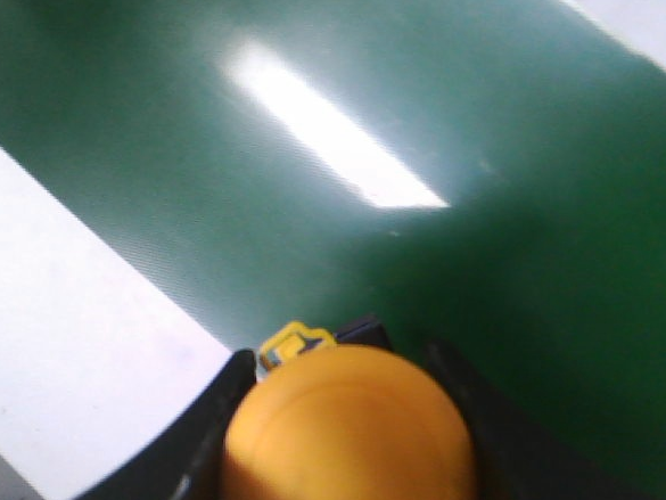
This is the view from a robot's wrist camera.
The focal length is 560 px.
Operator: The surface at (659, 327) and the surface at (40, 303): which of them is farther from the lens?
Robot: surface at (40, 303)
Operator: What's the camera's distance to the surface at (392, 403) in cm?
Robot: 8.4
Operator: Please report the distance between the lens and the surface at (269, 22). Measure in cm.
Robot: 17.1
